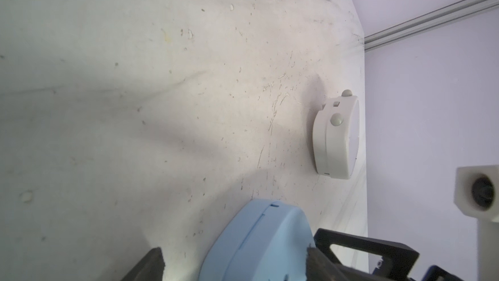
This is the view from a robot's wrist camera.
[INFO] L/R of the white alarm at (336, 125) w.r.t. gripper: Right.
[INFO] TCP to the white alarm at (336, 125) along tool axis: 14.4 cm.
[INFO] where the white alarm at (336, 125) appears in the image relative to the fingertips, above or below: Above.
